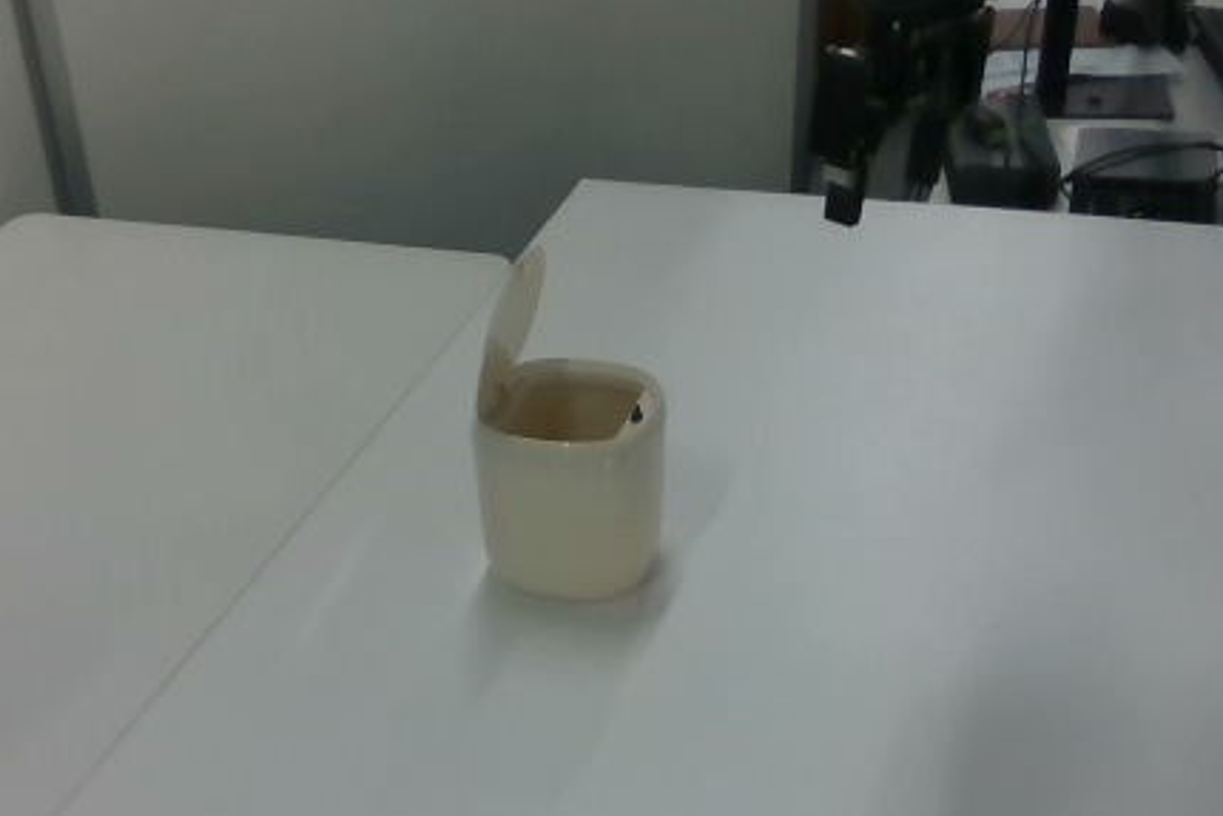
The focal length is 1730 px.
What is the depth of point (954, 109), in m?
1.036
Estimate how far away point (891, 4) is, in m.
0.946
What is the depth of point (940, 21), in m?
0.946
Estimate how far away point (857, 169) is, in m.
0.995
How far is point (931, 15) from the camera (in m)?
0.943
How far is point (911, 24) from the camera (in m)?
0.958
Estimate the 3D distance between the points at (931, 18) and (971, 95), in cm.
11.2
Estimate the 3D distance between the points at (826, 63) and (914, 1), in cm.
5.5
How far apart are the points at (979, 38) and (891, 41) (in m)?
0.096
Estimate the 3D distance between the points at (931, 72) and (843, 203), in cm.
9.0
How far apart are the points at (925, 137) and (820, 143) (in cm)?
11.2
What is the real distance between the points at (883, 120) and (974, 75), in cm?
10.0
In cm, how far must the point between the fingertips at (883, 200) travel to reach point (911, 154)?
4.4
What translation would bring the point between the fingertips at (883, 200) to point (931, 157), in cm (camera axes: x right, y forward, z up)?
3.2, 1.0, 2.9
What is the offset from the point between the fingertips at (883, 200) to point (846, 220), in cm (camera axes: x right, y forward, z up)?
-2.9, -3.1, -2.0
